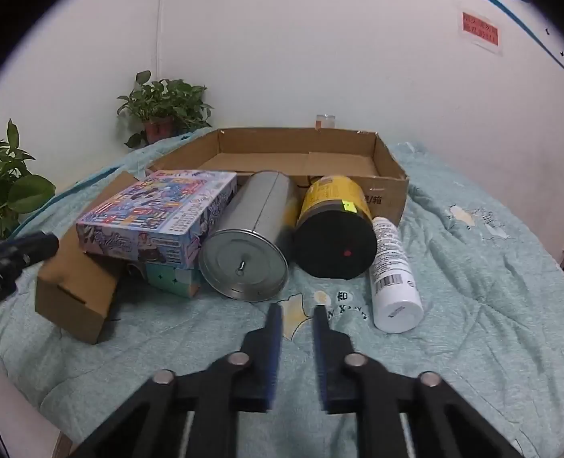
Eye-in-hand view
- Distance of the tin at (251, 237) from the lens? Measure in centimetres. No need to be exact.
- 21 cm
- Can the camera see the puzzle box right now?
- yep
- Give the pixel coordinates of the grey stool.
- grey stool not found
